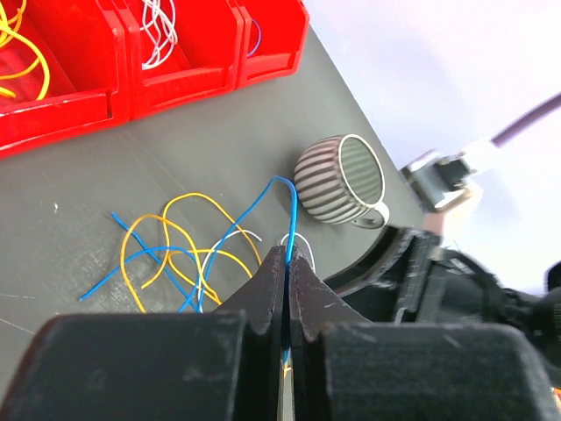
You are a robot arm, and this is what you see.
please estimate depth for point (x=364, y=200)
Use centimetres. 39.4cm
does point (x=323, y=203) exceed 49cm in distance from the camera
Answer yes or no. no
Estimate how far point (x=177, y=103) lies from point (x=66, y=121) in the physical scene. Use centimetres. 9.3cm
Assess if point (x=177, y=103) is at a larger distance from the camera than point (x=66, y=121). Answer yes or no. yes
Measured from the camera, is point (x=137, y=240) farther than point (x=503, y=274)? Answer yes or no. no
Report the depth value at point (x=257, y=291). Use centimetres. 9.4cm
